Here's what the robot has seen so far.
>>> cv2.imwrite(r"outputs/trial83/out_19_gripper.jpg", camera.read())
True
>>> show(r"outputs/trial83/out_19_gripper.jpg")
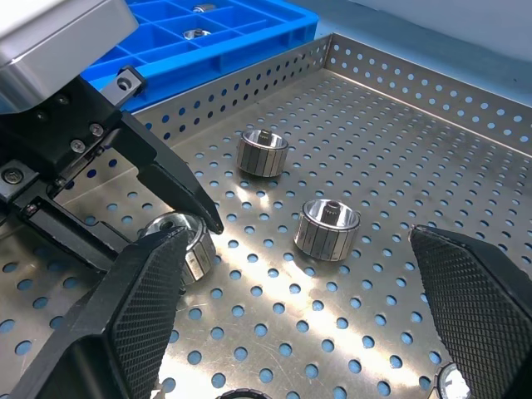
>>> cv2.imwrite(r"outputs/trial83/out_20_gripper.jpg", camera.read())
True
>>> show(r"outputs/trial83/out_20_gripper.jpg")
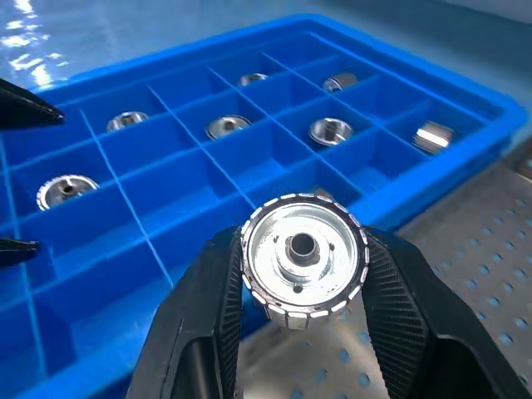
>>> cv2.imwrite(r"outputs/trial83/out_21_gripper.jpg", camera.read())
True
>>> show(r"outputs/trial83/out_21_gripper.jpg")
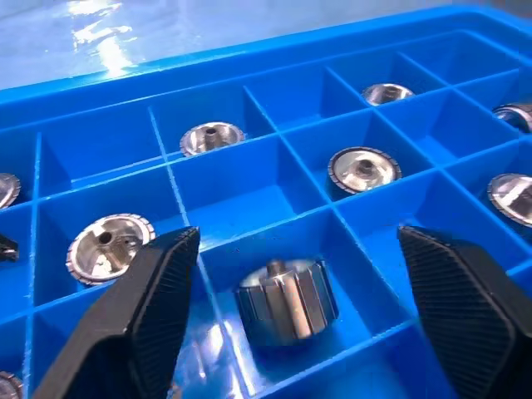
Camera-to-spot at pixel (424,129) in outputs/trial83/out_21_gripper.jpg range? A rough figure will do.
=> 19 centimeters
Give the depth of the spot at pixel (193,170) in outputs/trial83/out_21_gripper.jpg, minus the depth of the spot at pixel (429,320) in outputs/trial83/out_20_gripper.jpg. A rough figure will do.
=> 9 centimeters
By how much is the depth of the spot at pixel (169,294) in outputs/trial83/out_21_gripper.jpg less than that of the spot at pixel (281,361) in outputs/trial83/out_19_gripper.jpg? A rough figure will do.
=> 9 centimeters
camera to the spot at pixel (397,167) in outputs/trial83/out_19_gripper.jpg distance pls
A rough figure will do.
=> 29 centimeters
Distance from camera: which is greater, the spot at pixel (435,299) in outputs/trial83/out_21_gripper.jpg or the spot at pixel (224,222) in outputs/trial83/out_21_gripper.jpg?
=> the spot at pixel (224,222) in outputs/trial83/out_21_gripper.jpg
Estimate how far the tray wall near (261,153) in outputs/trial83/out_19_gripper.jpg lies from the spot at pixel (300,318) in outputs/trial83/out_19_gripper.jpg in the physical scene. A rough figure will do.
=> 12 centimeters
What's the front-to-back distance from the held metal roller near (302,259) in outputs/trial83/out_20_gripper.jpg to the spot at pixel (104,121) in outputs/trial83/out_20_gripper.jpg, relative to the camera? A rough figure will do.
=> 18 centimeters
